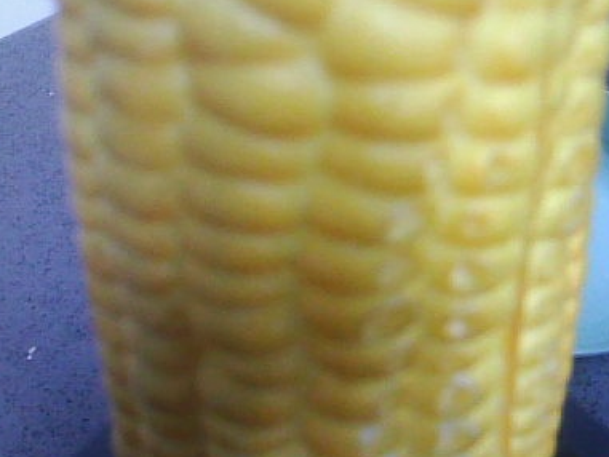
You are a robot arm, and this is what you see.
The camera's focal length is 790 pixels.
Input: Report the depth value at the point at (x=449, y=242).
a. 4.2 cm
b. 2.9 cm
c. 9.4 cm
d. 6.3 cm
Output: d. 6.3 cm
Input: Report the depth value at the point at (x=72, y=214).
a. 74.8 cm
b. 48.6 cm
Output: b. 48.6 cm
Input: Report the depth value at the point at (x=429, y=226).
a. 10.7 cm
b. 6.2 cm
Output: b. 6.2 cm
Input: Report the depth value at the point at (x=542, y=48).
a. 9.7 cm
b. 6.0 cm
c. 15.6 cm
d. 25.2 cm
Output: b. 6.0 cm
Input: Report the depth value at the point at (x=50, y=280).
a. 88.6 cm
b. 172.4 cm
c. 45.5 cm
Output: c. 45.5 cm
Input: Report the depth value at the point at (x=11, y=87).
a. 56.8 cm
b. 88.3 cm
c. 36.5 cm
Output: a. 56.8 cm
